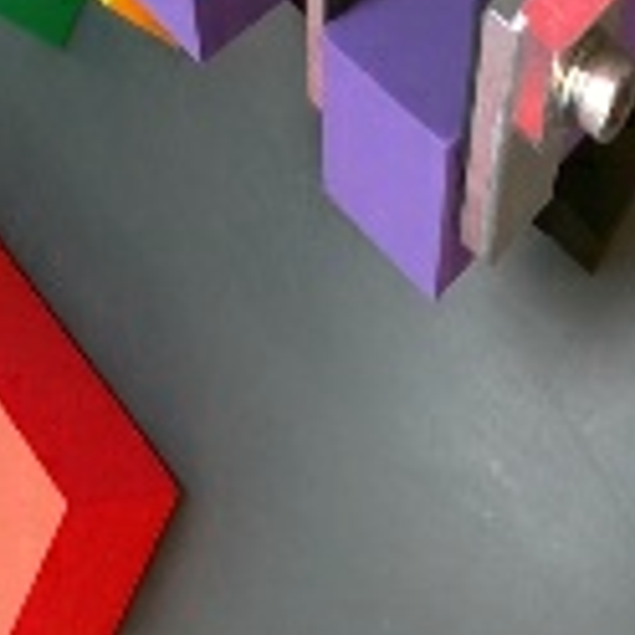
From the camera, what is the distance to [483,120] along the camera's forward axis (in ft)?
0.408

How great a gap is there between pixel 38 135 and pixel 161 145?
0.061 meters

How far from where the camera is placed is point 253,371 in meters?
0.263

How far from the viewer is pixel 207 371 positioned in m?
0.272

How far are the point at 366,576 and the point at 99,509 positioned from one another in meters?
0.079

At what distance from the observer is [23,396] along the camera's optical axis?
0.252 metres

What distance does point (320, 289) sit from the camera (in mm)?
254

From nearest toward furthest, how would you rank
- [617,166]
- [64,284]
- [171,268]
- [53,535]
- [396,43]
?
[396,43], [617,166], [53,535], [171,268], [64,284]

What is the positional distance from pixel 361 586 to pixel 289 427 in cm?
4.3

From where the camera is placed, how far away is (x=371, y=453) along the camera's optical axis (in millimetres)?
241

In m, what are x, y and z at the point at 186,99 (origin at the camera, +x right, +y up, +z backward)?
(-0.045, 0.057, -0.284)

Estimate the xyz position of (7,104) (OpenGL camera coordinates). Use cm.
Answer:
(-12.3, 6.4, -32.8)

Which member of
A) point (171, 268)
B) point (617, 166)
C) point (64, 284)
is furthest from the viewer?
point (64, 284)

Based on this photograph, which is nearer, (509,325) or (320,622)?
(509,325)

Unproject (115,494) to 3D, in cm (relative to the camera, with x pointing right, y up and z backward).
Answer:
(-6.0, -3.9, -24.3)

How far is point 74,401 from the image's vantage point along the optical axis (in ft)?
0.878

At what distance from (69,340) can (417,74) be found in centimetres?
19.1

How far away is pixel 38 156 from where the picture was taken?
1.042 feet

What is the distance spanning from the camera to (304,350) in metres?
0.254

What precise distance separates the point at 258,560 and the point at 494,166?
15.8 cm

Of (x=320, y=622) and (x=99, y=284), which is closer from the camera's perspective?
(x=320, y=622)

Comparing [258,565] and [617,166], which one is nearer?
[617,166]

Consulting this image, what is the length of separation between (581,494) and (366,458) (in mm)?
64
